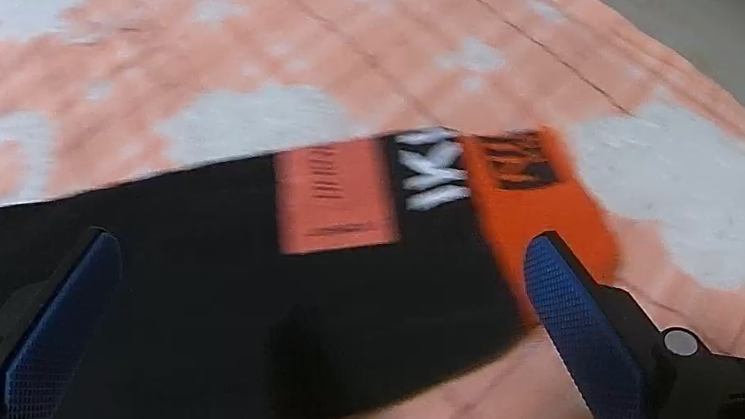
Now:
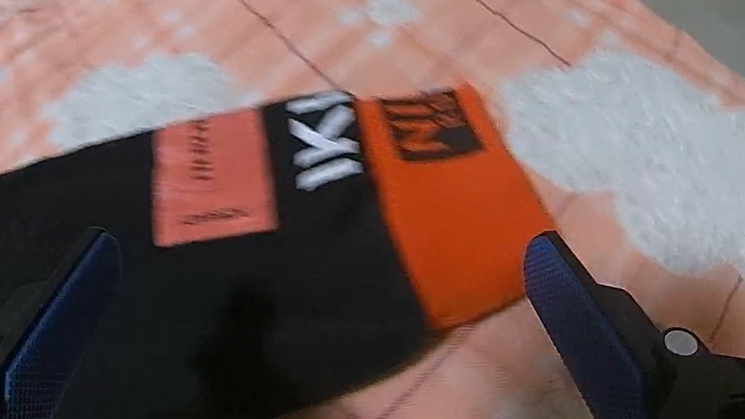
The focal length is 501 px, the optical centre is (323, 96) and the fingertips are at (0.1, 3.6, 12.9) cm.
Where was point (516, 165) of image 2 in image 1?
[587, 196]
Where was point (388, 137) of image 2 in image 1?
[488, 169]
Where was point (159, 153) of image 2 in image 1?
[285, 172]
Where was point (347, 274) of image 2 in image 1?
[456, 279]
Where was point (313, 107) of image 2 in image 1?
[423, 140]
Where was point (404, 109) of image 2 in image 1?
[499, 145]
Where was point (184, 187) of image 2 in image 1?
[310, 203]
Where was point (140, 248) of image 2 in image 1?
[269, 255]
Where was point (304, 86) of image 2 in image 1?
[411, 122]
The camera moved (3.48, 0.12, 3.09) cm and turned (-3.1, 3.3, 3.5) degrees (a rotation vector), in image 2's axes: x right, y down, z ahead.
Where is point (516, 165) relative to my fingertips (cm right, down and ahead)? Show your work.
In image 1: (587, 196)
Lens distortion: too large to triangulate
Depth ≈ 15.8 cm
Right of the camera ≈ 6.5 cm
Down from the camera ≈ 2.3 cm
Offset = (right, down, depth) - fingertips = (6.5, 2.3, 15.8) - (0.1, 3.6, 12.9) = (6.4, -1.3, 2.9) cm
If I closed now, would that point be between the fingertips? no
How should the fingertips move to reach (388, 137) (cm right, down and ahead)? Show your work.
In image 1: (488, 169)
Lens distortion: too large to triangulate
Depth ≈ 17.2 cm
Right of the camera = (x - centre x) × depth / focal length = (388 - 323) × 17.2 / 501 = 2.2 cm
Down from the camera = (y - centre y) × depth / focal length = (137 - 96) × 17.2 / 501 = 1.4 cm
Offset = (right, down, depth) - fingertips = (2.2, 1.4, 17.2) - (0.1, 3.6, 12.9) = (2.1, -2.2, 4.3) cm
If I closed now, would that point be between the fingertips? no
